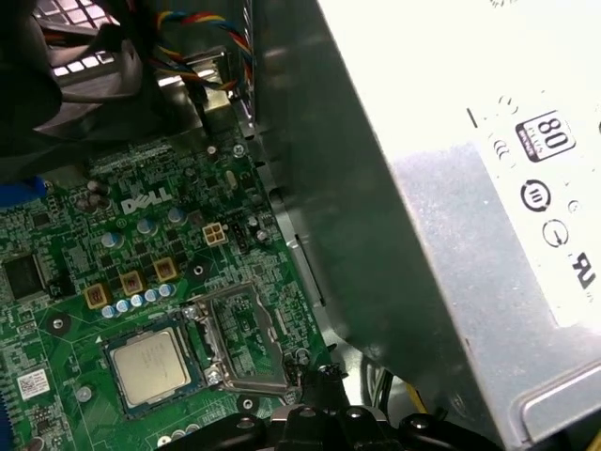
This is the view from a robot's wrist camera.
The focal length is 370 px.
Not the length, the width: how wide is the cpu?
3 cm.

Let me check the distance from the open bracket at (244, 338) to the power supply at (451, 225).
15 cm.

camera to the power supply distance pls
7 cm.

